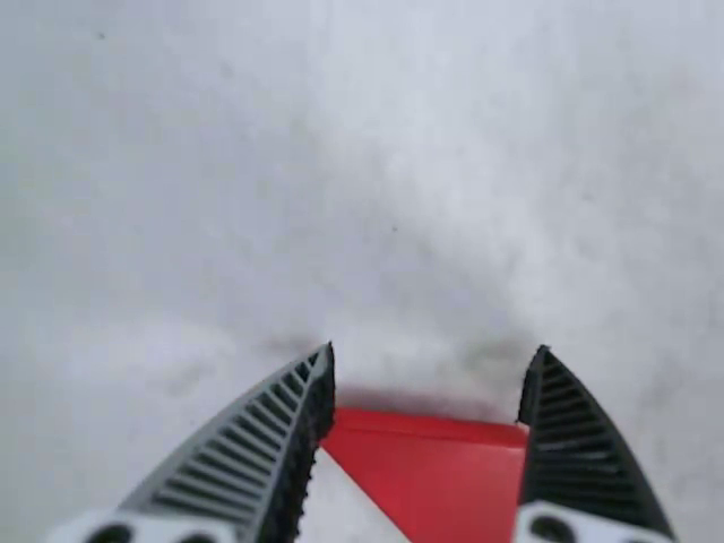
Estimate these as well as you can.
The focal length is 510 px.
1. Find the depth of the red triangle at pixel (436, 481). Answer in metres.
About 0.127 metres.
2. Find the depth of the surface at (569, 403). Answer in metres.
About 0.100 metres.
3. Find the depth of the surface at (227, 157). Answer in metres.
About 0.110 metres.
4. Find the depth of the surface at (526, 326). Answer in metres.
About 0.121 metres.
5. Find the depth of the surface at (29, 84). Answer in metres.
About 0.106 metres.
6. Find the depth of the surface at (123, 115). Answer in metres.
About 0.108 metres.
